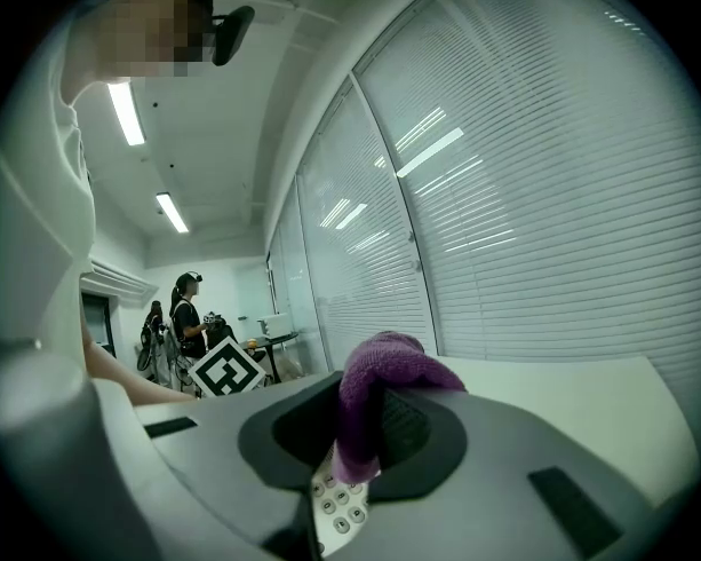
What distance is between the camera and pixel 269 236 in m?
3.376

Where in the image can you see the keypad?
(340,507)

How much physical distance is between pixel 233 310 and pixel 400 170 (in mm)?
4465

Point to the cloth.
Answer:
(364, 390)

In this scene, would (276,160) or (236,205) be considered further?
(236,205)

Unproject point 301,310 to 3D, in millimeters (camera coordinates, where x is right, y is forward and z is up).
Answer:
(-571, 1949, -350)

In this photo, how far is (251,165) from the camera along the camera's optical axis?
2.459m

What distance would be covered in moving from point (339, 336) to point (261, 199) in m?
3.712

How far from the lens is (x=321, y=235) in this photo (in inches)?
49.72

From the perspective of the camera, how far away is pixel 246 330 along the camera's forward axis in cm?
376.0

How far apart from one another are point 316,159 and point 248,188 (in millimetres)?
2585

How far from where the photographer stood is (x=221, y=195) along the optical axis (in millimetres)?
2870

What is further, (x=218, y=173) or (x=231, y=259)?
(x=231, y=259)

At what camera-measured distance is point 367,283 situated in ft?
2.810

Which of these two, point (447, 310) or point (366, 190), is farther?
point (366, 190)

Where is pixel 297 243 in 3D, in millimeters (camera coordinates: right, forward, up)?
(-551, 1757, 391)

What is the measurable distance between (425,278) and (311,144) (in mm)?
1534

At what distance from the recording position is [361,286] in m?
0.902

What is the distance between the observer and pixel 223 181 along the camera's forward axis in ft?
8.404
